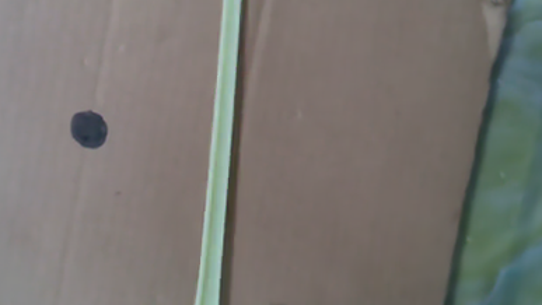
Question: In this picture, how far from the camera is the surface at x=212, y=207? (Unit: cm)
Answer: 37.8 centimetres from the camera.

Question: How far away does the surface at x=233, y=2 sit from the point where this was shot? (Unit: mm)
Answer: It's about 369 millimetres away.

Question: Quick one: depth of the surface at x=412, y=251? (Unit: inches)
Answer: That's 15.7 inches.

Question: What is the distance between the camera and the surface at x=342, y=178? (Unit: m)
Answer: Roughly 0.389 metres.

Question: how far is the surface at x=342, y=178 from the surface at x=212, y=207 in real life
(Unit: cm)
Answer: It comes to 8.1 centimetres.

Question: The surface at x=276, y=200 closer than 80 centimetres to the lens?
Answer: yes

